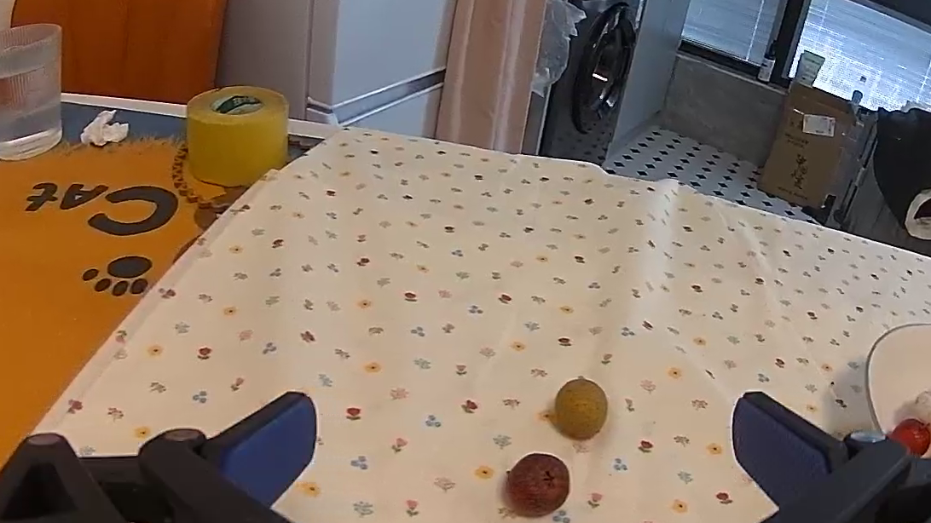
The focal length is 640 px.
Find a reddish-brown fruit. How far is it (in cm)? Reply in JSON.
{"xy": [535, 483], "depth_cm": 24.2}
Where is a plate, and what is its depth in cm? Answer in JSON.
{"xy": [915, 356], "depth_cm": 34.4}
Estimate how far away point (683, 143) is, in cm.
273.4
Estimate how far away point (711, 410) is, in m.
0.315
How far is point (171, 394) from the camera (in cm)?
25.3
